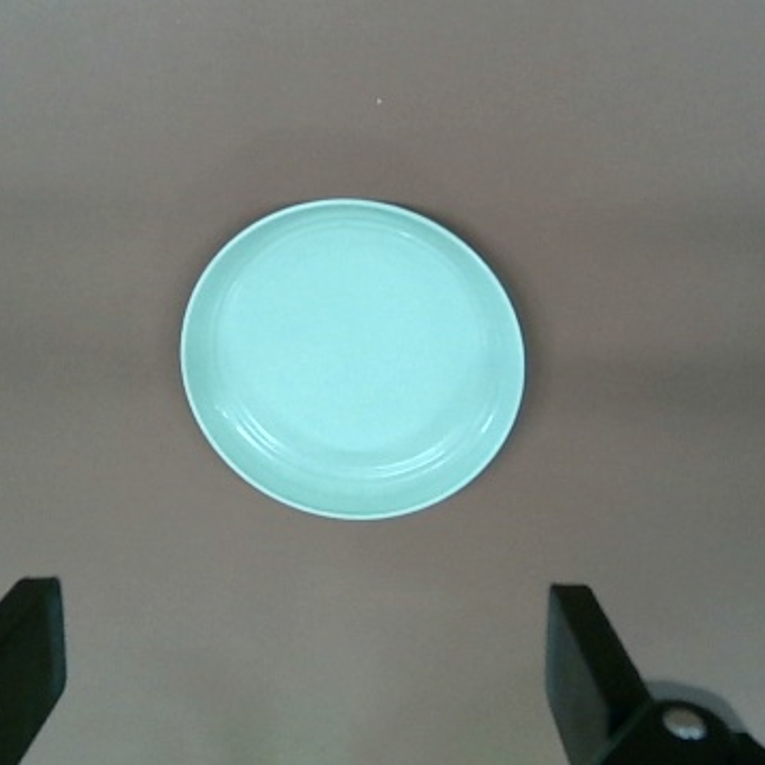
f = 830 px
Q: From fingertips to the blue plate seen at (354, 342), what's the distance? A rough figure will do. Tell me briefly.
A: Approximately 33 cm.
